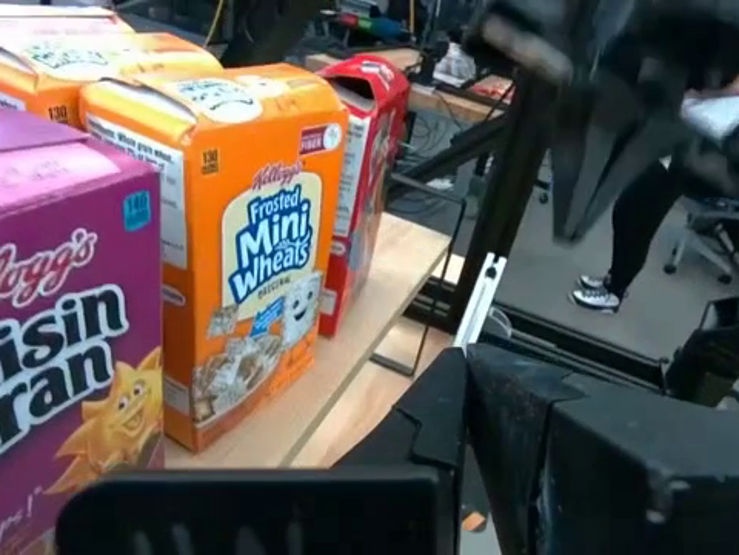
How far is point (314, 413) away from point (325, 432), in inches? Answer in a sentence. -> distance from point (314, 413) to point (325, 432) is roughly 7.6 in
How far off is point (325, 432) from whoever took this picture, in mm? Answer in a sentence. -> Looking through the camera, point (325, 432) is about 401 mm away.
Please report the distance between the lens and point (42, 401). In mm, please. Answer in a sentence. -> From where the picture was taken, point (42, 401) is about 106 mm away.
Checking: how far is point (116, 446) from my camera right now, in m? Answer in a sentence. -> Looking through the camera, point (116, 446) is about 0.132 m away.
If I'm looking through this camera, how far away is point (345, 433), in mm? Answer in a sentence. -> Point (345, 433) sits 403 mm from the camera.
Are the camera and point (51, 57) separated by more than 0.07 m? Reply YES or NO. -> YES
